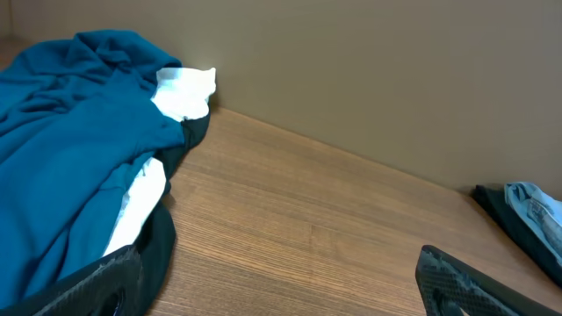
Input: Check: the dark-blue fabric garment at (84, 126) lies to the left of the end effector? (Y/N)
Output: Y
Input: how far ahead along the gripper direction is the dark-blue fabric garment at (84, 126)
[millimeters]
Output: ~247 mm
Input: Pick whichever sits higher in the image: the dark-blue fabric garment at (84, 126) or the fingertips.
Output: the dark-blue fabric garment at (84, 126)
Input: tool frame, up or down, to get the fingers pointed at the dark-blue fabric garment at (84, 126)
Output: down
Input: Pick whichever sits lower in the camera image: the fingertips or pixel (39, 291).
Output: pixel (39, 291)
